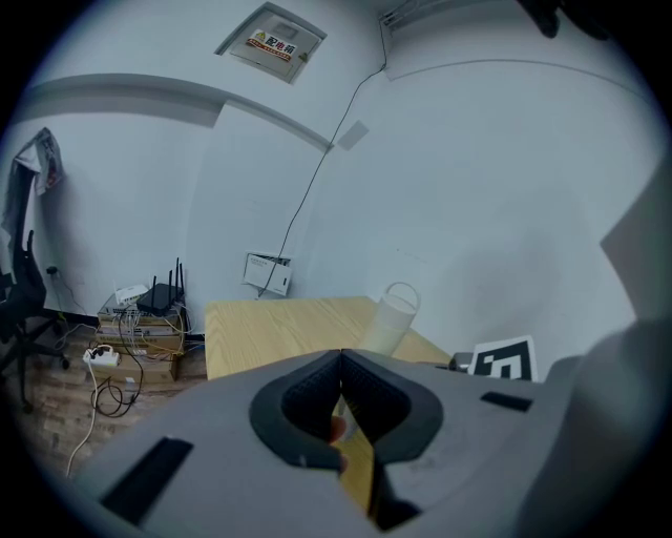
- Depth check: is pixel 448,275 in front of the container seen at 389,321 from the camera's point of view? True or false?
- False
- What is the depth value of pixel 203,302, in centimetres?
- Close to 78.9 cm.
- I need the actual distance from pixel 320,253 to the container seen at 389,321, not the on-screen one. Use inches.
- About 32.2 in, straight-line.
